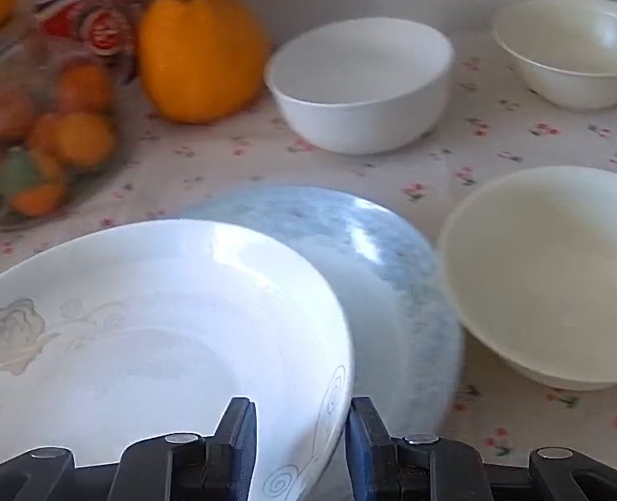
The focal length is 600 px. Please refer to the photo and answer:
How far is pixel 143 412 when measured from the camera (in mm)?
178

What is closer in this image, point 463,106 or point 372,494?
point 372,494

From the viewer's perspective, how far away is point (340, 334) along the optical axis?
151mm

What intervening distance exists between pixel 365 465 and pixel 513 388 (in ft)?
0.514

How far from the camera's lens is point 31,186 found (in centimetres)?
35.6

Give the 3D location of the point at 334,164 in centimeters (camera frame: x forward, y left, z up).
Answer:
(35.6, -1.5, 5.0)

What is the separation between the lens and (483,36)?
17.30 inches

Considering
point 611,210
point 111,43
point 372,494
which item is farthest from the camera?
point 111,43

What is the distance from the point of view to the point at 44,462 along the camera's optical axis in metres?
0.082

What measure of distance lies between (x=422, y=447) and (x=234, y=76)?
13.03 inches

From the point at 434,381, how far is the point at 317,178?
0.557 ft

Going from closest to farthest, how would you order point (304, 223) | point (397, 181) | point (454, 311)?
point (454, 311)
point (304, 223)
point (397, 181)

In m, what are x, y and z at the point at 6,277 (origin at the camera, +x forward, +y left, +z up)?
(0.200, 0.107, -0.009)

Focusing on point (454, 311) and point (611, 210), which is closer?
point (454, 311)

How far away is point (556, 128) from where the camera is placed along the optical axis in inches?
13.62

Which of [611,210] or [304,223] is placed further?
[304,223]

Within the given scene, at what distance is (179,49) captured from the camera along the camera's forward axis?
0.368 metres

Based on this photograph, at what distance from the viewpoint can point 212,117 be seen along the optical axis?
40.3 cm

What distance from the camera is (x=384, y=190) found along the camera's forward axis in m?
0.330

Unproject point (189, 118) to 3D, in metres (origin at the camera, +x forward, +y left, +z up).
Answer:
(0.402, 0.079, 0.089)

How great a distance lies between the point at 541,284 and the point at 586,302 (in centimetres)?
2.2

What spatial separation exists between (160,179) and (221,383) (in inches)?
8.98

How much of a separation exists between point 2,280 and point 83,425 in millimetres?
62
